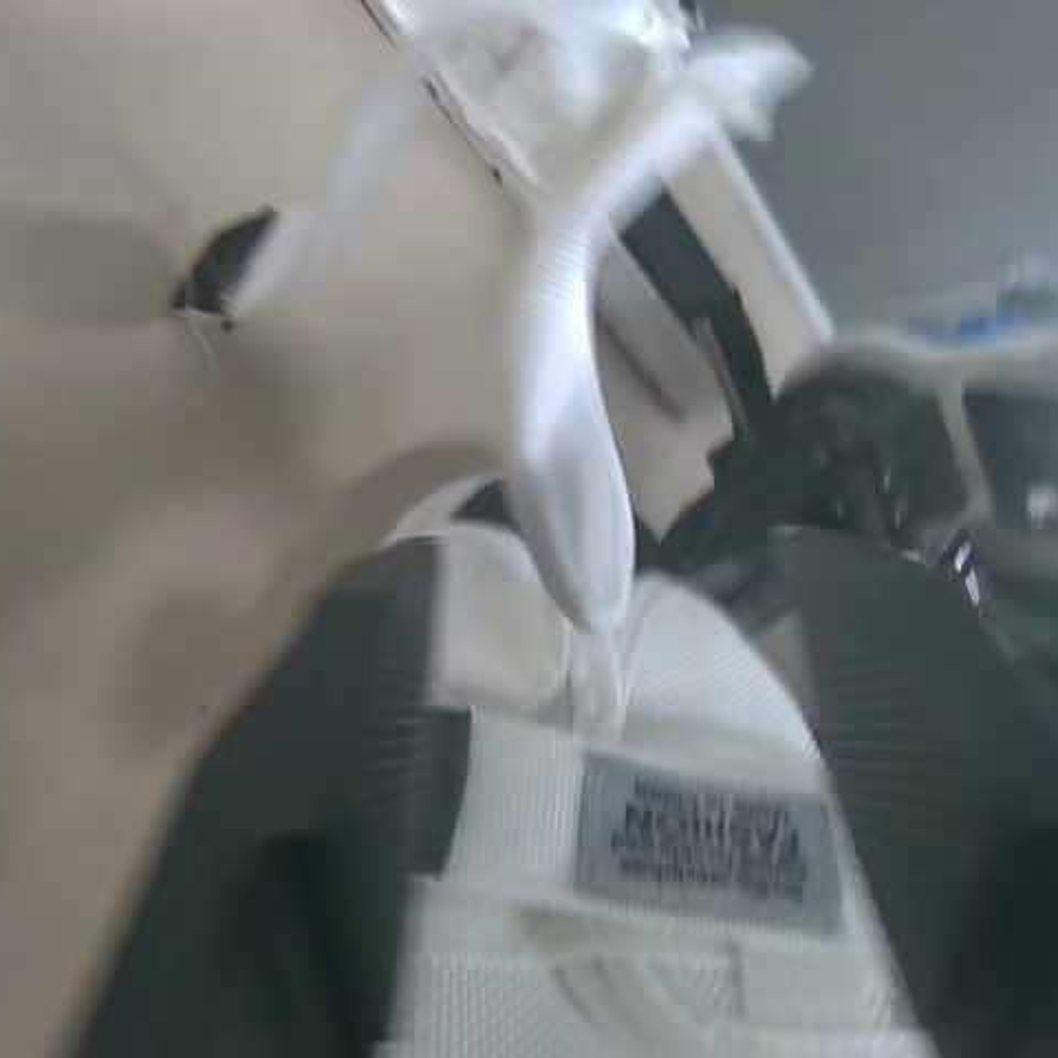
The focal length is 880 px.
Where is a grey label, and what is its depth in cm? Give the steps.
Pixel: (673, 843)
Endpoints: (698, 915), (725, 785)
Size in pixels = sqrt((725 - 698)**2 + (915 - 785)**2) = 133 px
Actual size ~ 1.6 cm
Depth = focal length * actual size / size in pixels = 880 * 1.6 / 133 = 10.6 cm
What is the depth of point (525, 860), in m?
0.10
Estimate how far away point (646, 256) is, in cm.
31.5
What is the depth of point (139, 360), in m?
0.16
